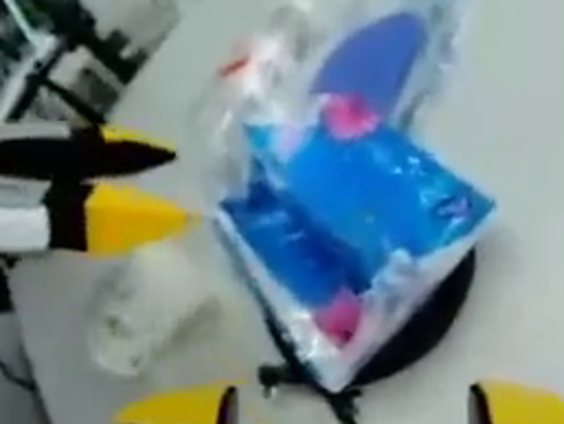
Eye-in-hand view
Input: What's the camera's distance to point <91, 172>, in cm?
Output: Around 25.9 cm.
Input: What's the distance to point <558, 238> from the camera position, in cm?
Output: Around 17.5 cm.
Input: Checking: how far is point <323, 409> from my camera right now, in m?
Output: Around 0.207 m.
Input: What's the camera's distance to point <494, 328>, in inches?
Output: Around 6.9 in.
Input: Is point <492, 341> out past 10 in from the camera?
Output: No.
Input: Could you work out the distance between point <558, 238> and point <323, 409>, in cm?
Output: Around 13.3 cm.
